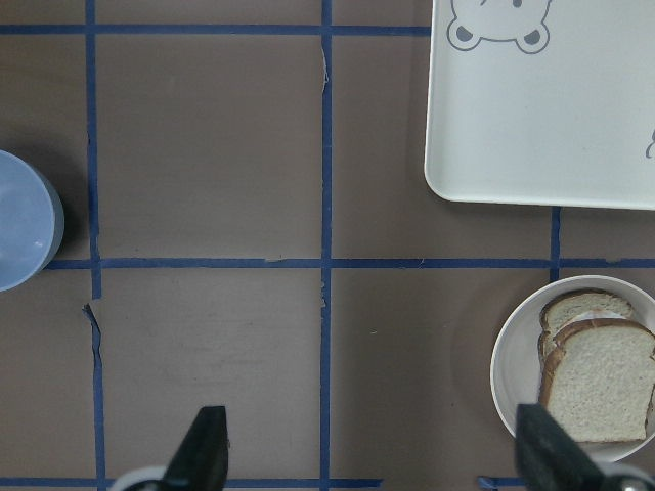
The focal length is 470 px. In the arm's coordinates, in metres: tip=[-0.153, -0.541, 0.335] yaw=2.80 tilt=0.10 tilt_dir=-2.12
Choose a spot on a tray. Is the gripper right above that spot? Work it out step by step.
Tray: at (542, 92)
Where the gripper would land: (338, 297)
Error right in the picture ≈ 0.213 m
Error up in the picture ≈ 0.206 m
Picture right, in the arm's axes = (cos(yaw), sin(yaw)) = (cos(2.80), sin(2.80)) = (-0.942, 0.335)
Picture up, in the arm's axes = (-sin(yaw), cos(yaw)) = (-0.335, -0.942)
Move = error right × picture right + error up × picture up = 0.213 × (-0.942, 0.335) + 0.206 × (-0.335, -0.942) = (-0.270, -0.123) m
Goal = tip + move = (-0.153, -0.541) + (-0.270, -0.123) = (-0.423, -0.664) m
Length of the move = √((-0.270)² + (-0.123)²) = 0.297 m
Lined up (within 0.02 m)? 0.297 ≥ 0.02, so no
